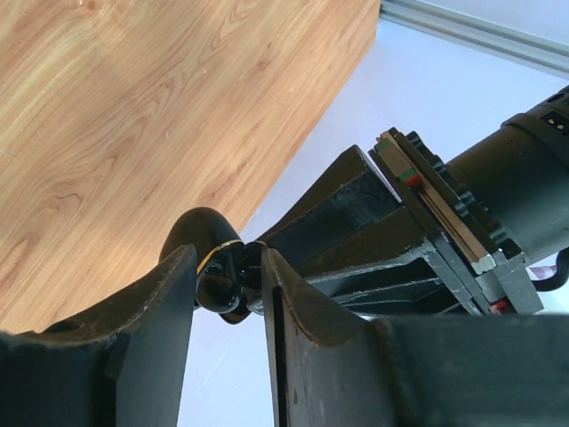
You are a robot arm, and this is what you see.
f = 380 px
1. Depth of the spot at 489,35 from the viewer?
about 646 mm
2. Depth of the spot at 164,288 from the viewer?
about 98 mm
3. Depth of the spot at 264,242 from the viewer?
about 182 mm
